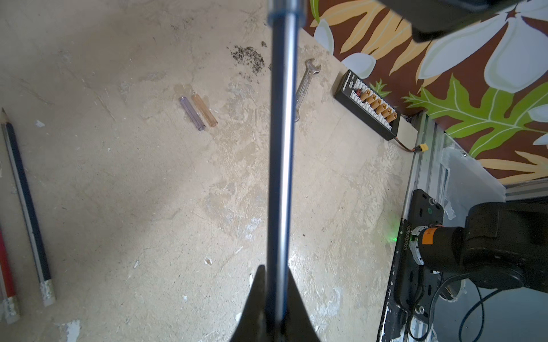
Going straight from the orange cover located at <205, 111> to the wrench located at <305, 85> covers 19 cm.
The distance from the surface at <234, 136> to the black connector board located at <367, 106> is 27 cm.
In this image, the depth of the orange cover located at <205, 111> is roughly 27 cm.
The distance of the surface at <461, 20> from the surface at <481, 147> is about 57 cm.
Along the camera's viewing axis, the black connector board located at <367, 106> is 37 cm out.
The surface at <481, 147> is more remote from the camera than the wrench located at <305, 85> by 10 cm.
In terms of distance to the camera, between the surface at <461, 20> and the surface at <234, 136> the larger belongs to the surface at <234, 136>.
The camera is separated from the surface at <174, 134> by 25 cm.
